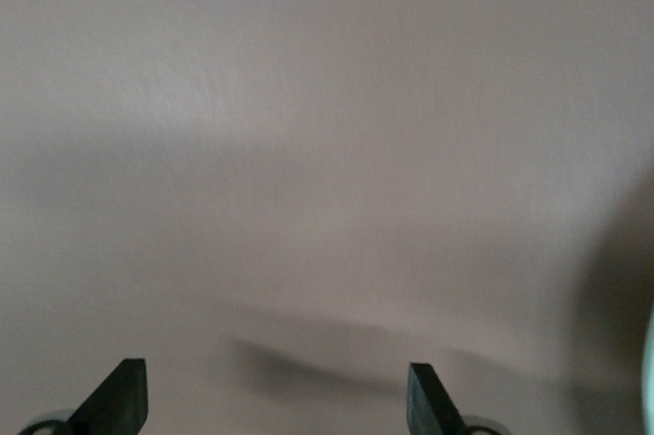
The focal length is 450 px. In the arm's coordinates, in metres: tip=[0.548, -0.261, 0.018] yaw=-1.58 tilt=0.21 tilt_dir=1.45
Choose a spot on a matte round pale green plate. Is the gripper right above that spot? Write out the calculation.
Matte round pale green plate: at (652, 362)
Spot straight below the gripper: (294, 356)
Error right in the picture: about 0.127 m
Error up in the picture: about 0.012 m
Picture right, in the arm's axes = (cos(yaw), sin(yaw)) = (cos(-1.58), sin(-1.58)) = (-0.009, -1.000)
Picture up, in the arm's axes = (-sin(yaw), cos(yaw)) = (1.000, -0.009)
Move = error right * picture right + error up * picture up = 0.127 * (-0.009, -1.000) + 0.012 * (1.000, -0.009) = (0.011, -0.127) m
New position = tip + move = (0.548, -0.261) + (0.011, -0.127) = (0.559, -0.388) m
Length of the move = sqrt(0.011^2 + (-0.127)^2) = 0.127 m
Lined up (within 0.02 m)? 0.127 >= 0.02, so no
